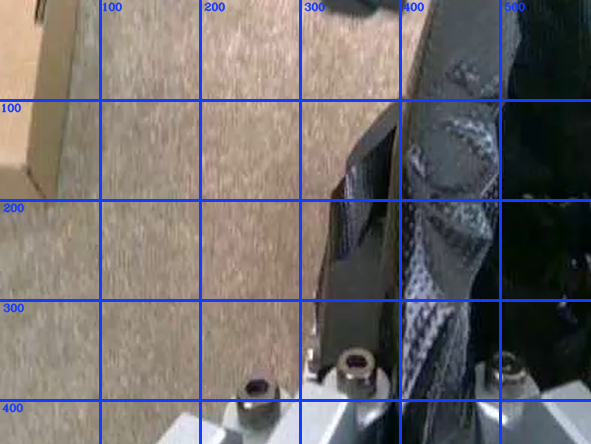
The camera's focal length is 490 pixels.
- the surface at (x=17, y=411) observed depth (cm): 30.1
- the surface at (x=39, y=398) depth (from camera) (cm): 30.6
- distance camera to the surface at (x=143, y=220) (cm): 34.5
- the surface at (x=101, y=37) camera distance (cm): 36.4
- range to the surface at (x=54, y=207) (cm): 33.4
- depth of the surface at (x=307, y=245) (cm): 36.7
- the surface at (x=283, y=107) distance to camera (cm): 38.5
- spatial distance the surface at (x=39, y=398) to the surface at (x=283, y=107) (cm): 21.8
